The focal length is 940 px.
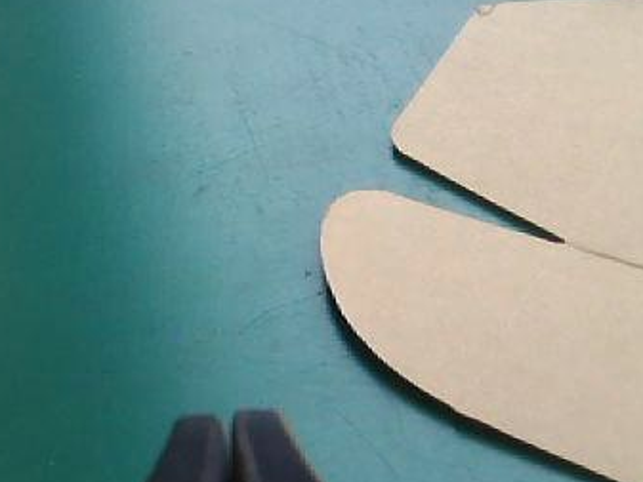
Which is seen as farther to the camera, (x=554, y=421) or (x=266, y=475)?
(x=554, y=421)

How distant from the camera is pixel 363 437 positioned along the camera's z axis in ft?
1.056

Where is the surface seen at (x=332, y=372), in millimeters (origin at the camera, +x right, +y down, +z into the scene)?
(4, 48, 343)

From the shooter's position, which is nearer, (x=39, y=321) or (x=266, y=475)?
(x=266, y=475)

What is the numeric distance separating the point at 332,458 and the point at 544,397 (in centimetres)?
7.5

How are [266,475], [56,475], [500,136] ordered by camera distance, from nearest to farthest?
[266,475] < [56,475] < [500,136]

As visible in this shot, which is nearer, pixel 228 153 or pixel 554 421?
pixel 554 421

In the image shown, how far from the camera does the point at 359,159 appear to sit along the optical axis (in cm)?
43.9

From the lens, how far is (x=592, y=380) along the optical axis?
0.335 metres

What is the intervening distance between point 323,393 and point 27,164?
0.206 meters

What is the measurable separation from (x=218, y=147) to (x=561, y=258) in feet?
0.548

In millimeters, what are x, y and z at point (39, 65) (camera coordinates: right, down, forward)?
(-160, -100, 521)

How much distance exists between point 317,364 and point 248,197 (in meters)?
0.104

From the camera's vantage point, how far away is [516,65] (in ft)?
1.598

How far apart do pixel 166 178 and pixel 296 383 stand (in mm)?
141

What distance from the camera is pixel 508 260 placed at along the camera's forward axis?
38.2cm

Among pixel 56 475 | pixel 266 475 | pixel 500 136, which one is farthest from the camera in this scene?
pixel 500 136

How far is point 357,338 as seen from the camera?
1.164ft

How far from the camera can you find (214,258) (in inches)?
15.45

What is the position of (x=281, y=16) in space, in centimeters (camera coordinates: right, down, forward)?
(-2.3, -13.0, 54.5)

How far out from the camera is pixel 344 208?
41.0 cm

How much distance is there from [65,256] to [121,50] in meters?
0.175

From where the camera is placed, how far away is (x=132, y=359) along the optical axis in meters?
0.352
